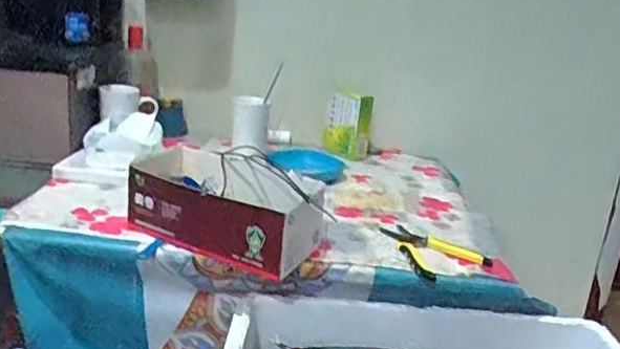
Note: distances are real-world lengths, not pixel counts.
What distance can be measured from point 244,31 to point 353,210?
1.643ft

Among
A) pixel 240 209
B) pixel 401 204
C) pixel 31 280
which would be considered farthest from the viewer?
pixel 401 204

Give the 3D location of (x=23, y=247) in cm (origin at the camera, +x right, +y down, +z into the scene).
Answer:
(-37.7, 9.7, 80.0)

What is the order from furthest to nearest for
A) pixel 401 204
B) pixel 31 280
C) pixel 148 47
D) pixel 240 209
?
pixel 148 47 → pixel 401 204 → pixel 31 280 → pixel 240 209

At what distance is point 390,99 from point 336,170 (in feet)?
0.68

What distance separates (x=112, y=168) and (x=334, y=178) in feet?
1.26

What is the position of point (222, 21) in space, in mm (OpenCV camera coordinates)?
(-174, -305, 1215)

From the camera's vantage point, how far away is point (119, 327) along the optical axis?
2.810ft

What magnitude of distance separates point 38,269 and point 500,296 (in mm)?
625

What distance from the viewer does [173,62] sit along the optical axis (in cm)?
122.5

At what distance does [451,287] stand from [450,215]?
0.21 metres

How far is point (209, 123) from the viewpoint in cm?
131.4

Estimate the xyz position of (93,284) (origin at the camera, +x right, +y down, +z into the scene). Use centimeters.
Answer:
(-29.4, 15.0, 82.7)

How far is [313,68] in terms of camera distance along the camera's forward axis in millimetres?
1172

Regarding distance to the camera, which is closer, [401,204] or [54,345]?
[54,345]

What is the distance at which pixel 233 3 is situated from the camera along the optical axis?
1211 mm

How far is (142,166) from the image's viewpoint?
828mm

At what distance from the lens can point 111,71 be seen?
44.49 inches

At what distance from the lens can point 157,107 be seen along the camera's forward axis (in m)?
1.15

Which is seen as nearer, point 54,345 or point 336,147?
point 54,345

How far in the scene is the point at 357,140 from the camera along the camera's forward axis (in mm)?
1199

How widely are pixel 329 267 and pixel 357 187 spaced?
0.30 m

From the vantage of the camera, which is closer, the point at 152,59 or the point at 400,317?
the point at 400,317
